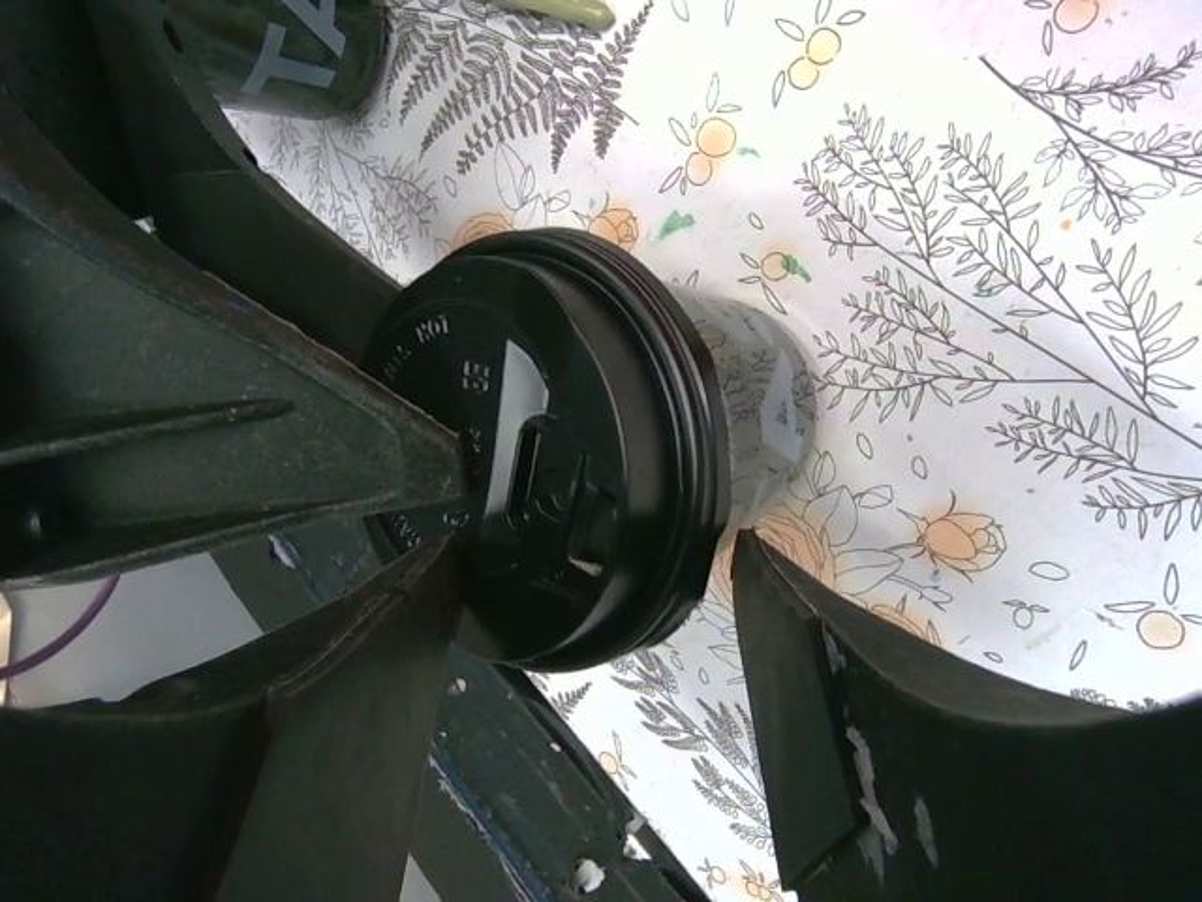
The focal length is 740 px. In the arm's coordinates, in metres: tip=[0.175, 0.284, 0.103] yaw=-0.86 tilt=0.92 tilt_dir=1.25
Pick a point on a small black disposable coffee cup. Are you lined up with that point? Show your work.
Small black disposable coffee cup: pixel (603, 389)
Spot straight below the gripper: (594, 554)
Offset right in the image: about 0.015 m
Offset up in the image: about 0.033 m
Image right, in the arm's axes = (cos(yaw), sin(yaw)) = (cos(-0.86), sin(-0.86)) = (0.652, -0.758)
Image up, in the arm's axes = (-sin(yaw), cos(yaw)) = (0.758, 0.652)
Move = offset right * image right + offset up * image up = 0.015 * (0.652, -0.758) + 0.033 * (0.758, 0.652) = (0.035, 0.010) m
Goal = tip + move = (0.175, 0.284) + (0.035, 0.010) = (0.210, 0.294) m
Length of the move = sqrt(0.035^2 + 0.010^2) = 0.036 m
Lined up (within 0.02 m)? 0.036 >= 0.02, so no
